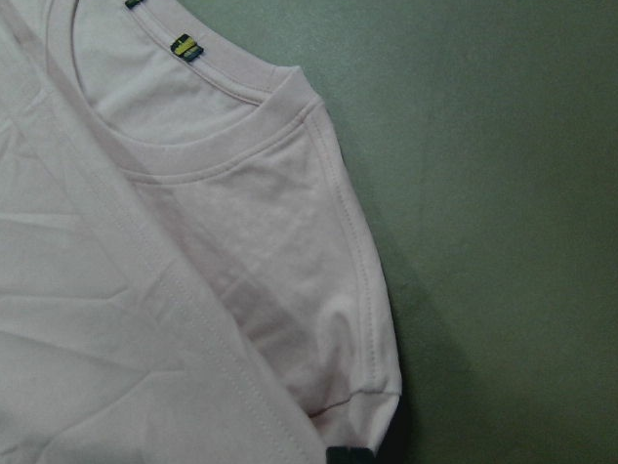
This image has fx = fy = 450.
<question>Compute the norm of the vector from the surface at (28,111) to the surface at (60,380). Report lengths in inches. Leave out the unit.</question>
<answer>5.6</answer>
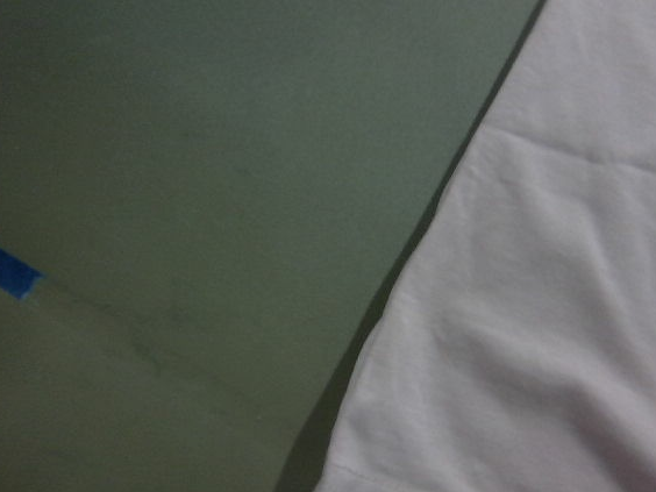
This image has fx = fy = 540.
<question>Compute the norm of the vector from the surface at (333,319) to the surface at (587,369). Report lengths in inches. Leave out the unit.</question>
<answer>3.4</answer>
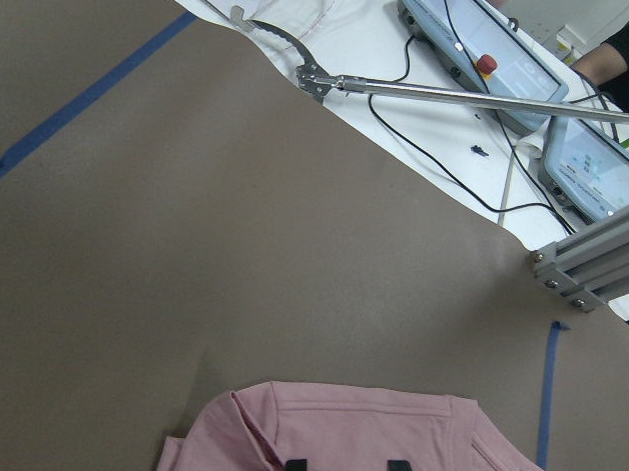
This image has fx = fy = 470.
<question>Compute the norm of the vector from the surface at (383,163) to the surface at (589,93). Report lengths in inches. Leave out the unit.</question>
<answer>29.3</answer>
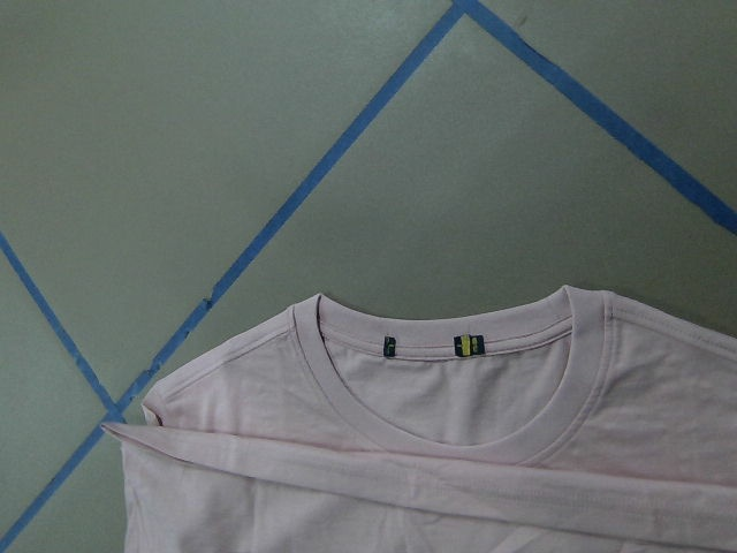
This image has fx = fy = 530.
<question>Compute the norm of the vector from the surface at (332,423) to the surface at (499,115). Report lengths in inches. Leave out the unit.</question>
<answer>8.6</answer>
